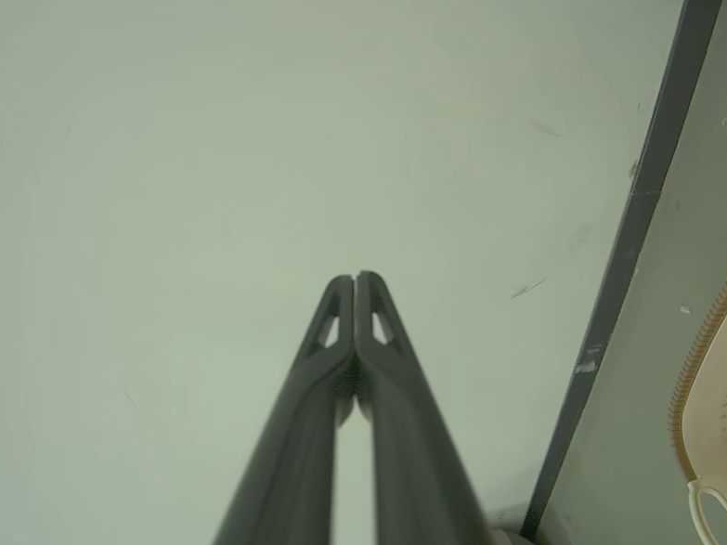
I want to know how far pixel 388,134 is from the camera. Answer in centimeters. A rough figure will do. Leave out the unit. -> 52
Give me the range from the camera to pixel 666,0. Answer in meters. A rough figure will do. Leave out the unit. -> 0.48
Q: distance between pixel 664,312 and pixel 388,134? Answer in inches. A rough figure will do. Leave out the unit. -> 18
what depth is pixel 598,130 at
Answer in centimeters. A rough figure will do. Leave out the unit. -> 56
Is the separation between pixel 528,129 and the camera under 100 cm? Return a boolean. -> true
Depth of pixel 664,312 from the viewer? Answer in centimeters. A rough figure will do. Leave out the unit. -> 65
